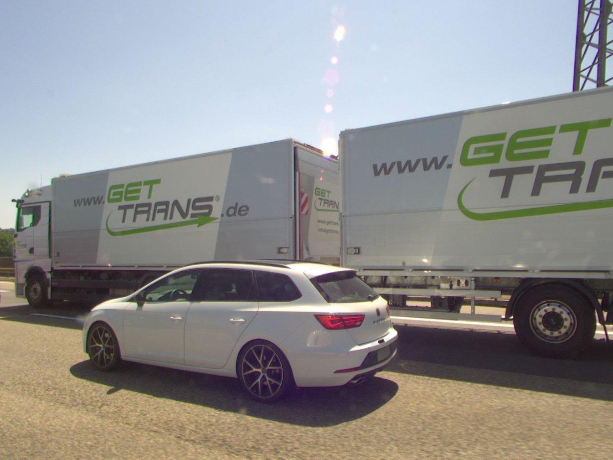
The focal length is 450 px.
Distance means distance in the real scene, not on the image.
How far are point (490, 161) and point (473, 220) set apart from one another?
89cm

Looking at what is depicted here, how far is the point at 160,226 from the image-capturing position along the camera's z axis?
1058 centimetres

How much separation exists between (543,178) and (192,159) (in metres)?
7.02

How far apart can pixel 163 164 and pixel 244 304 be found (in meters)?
6.71

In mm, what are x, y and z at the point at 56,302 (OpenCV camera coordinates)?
(-7268, 2021, 12985)

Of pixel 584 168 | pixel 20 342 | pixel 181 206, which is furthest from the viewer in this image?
pixel 181 206

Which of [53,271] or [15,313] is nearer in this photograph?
[15,313]

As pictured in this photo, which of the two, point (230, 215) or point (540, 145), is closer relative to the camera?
point (540, 145)

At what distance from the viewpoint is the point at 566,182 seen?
6.26 meters

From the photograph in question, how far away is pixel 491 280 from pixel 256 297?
4.34 meters

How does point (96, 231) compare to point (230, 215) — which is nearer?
point (230, 215)

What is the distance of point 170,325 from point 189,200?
528 centimetres

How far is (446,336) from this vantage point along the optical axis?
8235 mm

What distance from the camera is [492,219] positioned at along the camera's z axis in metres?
6.76

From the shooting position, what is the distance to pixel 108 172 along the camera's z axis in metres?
11.6

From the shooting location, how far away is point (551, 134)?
21.1 feet

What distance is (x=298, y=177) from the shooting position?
8667mm

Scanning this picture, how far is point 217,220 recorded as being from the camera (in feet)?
31.8

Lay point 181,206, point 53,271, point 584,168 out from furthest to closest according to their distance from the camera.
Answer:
point 53,271 > point 181,206 > point 584,168

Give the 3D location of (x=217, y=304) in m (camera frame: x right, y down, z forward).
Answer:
(-1.00, 0.80, 5.01)

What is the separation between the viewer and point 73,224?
12.3 metres

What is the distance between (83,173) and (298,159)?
6.69m

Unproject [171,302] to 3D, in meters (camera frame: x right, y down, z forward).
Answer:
(-1.63, 0.84, 5.36)
